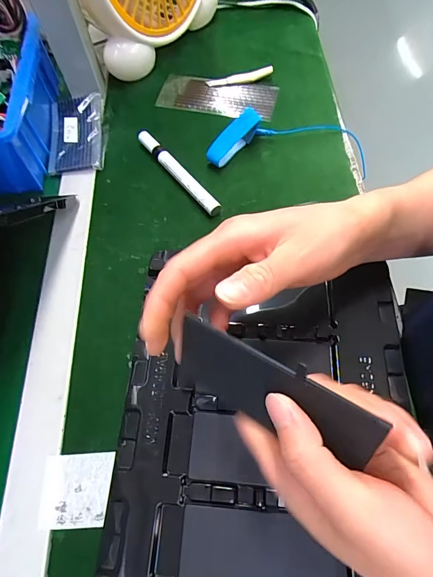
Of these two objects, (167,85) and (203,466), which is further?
(167,85)

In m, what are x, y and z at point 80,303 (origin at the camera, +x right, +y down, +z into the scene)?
(-0.130, 0.014, 0.345)

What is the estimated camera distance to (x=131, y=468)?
26.8 centimetres

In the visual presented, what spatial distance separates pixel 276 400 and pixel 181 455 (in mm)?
132

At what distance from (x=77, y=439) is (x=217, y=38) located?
532 mm

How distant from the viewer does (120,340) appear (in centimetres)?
32.8

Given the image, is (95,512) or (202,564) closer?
(202,564)

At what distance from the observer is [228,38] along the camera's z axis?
1.641 feet

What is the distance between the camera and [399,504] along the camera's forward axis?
15.3 centimetres

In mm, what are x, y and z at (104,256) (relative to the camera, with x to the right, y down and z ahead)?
(-115, -32, 369)

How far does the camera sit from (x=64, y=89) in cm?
45.2

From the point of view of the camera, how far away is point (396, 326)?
0.317 m

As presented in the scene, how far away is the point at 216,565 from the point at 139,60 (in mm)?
541

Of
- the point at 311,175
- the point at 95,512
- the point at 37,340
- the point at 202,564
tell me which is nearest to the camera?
the point at 202,564

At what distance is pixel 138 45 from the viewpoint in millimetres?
448

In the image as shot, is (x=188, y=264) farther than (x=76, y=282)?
No

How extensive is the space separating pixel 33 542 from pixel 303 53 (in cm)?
60.9

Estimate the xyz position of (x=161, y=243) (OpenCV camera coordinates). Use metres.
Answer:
(-0.058, -0.047, 0.376)

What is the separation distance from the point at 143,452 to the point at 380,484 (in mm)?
172

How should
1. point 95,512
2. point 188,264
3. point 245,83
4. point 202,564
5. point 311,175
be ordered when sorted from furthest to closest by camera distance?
point 245,83 > point 311,175 > point 95,512 > point 202,564 > point 188,264

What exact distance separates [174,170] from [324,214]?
0.226m

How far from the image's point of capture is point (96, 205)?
15.64 inches

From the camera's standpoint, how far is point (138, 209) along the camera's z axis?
15.43 inches
